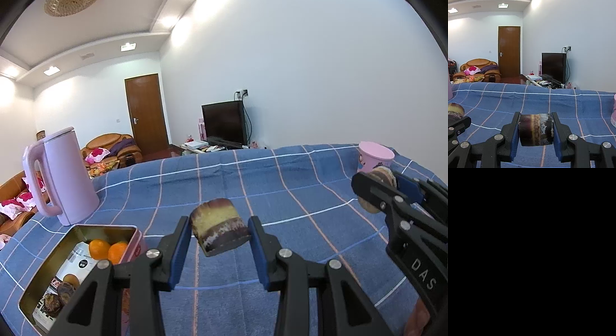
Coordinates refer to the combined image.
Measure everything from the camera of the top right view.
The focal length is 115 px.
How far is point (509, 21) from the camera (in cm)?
388.8
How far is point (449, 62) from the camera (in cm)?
308.0
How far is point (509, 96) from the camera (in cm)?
40.5
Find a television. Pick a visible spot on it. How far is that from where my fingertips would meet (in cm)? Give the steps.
Where the fingertips would meet: pixel (535, 116), depth ≈ 12.9 cm
Television: pixel (553, 67), depth ≈ 180.0 cm
Ahead = object depth - fingertip depth = 180.0 - 12.9 = 167.1 cm
Right of the fingertips ≈ 30.9 cm
Down from the fingertips ≈ -32.4 cm
Distance = sqrt(ahead^2 + right^2 + down^2) = sqrt(167.1^2 + 30.9^2 + (-32.4)^2) = 173.0 cm
